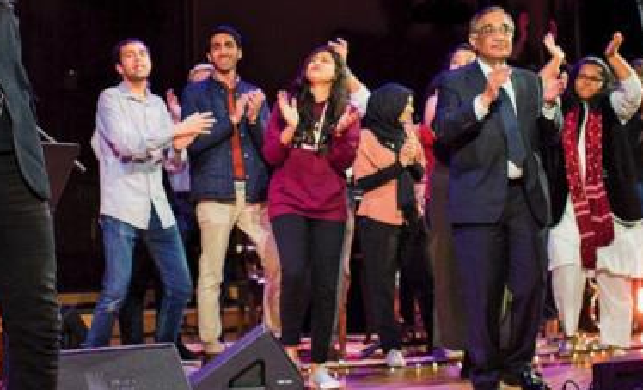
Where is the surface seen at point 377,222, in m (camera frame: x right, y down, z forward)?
(0.30, 0.15, 7.36)

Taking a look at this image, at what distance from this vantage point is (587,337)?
8080 mm

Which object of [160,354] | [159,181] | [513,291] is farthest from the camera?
[159,181]

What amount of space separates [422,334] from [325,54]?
3.92 meters

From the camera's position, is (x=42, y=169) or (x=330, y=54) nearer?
(x=42, y=169)

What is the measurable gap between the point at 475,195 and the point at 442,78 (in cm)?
54

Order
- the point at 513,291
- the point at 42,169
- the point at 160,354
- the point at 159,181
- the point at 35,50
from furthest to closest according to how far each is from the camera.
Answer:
the point at 35,50 → the point at 159,181 → the point at 513,291 → the point at 160,354 → the point at 42,169

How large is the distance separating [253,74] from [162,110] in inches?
296

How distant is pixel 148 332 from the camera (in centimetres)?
1123

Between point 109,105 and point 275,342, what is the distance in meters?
2.41

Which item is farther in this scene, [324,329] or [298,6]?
[298,6]

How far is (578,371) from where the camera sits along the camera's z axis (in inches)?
261

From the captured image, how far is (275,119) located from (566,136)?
1.92 metres

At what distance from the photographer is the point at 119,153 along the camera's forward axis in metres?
6.96

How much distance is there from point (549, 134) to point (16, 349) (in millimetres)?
3369

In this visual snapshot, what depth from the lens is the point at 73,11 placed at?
1318 centimetres

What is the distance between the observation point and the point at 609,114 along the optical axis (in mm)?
7636

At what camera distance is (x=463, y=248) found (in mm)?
5529

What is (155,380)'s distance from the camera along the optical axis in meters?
4.46

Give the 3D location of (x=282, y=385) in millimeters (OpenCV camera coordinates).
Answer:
(-147, 716, 5113)

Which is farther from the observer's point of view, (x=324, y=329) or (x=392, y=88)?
(x=392, y=88)

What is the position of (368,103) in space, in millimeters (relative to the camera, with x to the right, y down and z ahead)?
(269, -521, 7709)

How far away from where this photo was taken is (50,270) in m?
3.18
